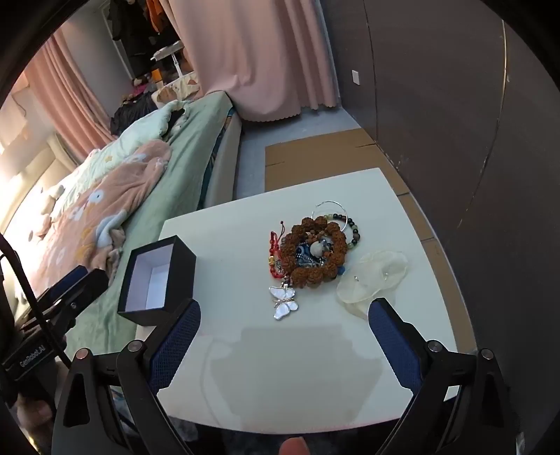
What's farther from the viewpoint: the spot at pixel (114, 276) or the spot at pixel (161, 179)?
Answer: the spot at pixel (161, 179)
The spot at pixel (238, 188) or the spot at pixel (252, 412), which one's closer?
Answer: the spot at pixel (252, 412)
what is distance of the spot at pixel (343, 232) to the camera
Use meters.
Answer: 0.259 metres
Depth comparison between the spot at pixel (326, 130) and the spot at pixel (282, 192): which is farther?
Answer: the spot at pixel (326, 130)
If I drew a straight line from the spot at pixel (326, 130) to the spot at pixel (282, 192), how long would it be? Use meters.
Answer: 1.156 metres
